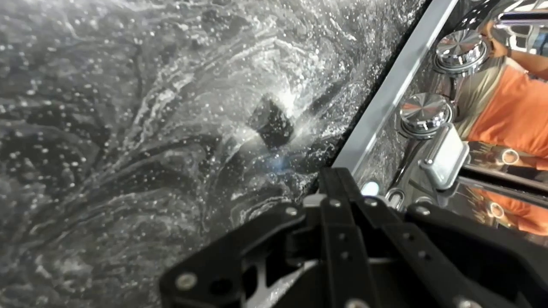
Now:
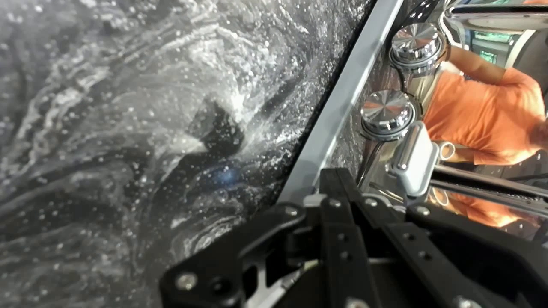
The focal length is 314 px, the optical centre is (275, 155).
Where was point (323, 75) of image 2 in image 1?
[370, 77]
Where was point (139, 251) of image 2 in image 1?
[207, 214]
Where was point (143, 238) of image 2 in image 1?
[210, 205]
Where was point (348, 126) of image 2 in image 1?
[391, 125]
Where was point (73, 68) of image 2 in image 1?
[171, 75]
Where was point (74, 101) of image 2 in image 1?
[170, 98]
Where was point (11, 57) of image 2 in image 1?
[134, 67]
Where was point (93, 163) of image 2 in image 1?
[179, 144]
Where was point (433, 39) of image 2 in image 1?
[477, 45]
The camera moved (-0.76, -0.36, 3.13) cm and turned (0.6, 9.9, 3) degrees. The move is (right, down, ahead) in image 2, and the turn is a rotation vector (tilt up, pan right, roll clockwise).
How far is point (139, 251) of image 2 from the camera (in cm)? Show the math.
Match in image 1: (207, 214)
Lens distortion: small
Without the rotation = (207, 214) rotated by (-0.6, -9.9, -3) degrees = (151, 226)
Disparity in y = 226 - 251 = -25 px
Pixels from centre = 226 - 155 = 71 px
Depth = (focal length * move down - pixels from centre * move ahead) / disparity = (314 * (-0.36) - 71 * 3.13) / (-25) = (-113.04 - 222.23) / (-25) = -335.27 / (-25) = 13.4 cm
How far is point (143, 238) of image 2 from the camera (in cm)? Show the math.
Match in image 1: (210, 205)
Lens distortion: small
Without the rotation = (210, 205) rotated by (-0.6, -9.9, -3) degrees = (154, 216)
Disparity in y = 216 - 238 = -22 px
Pixels from centre = 216 - 155 = 61 px
Depth = (focal length * move down - pixels from centre * move ahead) / disparity = (314 * (-0.36) - 61 * 3.13) / (-22) = (-113.04 - 190.93) / (-22) = -303.97 / (-22) = 13.8 cm
